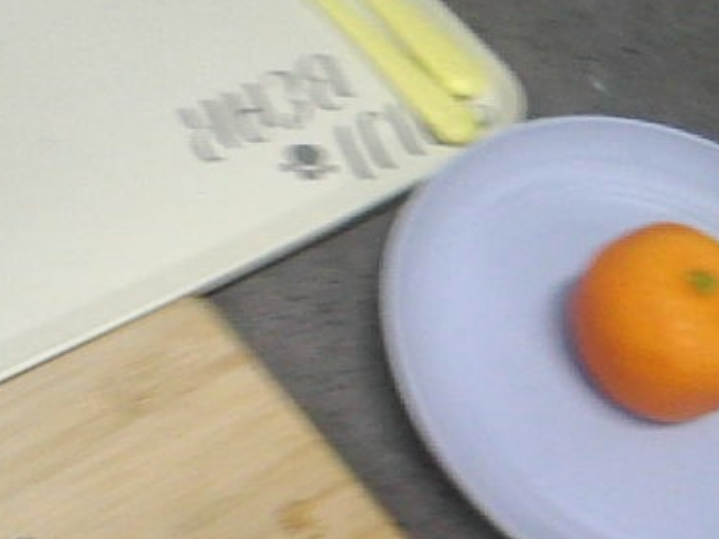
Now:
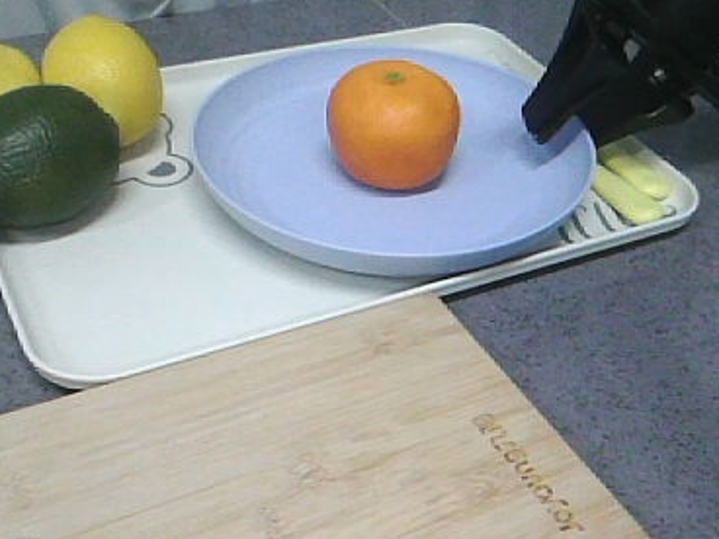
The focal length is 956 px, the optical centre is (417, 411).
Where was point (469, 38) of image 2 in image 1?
out of view
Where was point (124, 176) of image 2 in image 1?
out of view
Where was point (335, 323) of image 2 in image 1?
[66, 365]
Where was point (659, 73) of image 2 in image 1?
out of view
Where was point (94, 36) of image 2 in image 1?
out of view
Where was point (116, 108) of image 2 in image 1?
out of view
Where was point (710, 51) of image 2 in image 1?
out of view
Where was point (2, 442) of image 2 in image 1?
out of view
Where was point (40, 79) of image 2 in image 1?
out of view
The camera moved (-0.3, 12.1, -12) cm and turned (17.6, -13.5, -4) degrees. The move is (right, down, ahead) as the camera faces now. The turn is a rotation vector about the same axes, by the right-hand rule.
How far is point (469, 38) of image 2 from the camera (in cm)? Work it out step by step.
Match in image 1: out of view, so can't triangulate
Depth by eye ≈ 69.3 cm
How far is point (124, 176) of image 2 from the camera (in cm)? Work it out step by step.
Match in image 1: out of view, so can't triangulate
Depth by eye ≈ 54.1 cm
